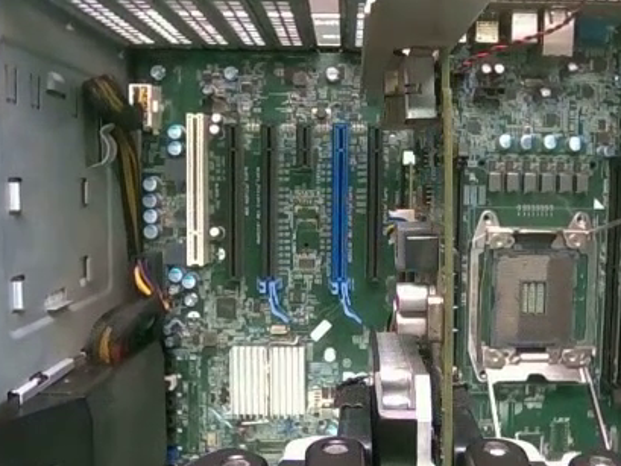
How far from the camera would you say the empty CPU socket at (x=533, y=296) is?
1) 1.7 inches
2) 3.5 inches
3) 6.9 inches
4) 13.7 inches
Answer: 4
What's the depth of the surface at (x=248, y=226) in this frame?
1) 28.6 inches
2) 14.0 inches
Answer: 2
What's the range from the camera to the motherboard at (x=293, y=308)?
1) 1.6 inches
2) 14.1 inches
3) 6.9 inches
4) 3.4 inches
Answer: 2
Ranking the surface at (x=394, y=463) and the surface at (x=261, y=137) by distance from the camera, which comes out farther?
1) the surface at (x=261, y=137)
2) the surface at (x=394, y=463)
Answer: 1
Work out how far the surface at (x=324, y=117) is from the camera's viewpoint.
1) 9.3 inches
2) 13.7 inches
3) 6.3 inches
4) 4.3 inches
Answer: 2
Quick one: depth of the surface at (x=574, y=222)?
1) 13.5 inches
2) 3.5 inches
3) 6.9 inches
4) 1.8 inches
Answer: 1
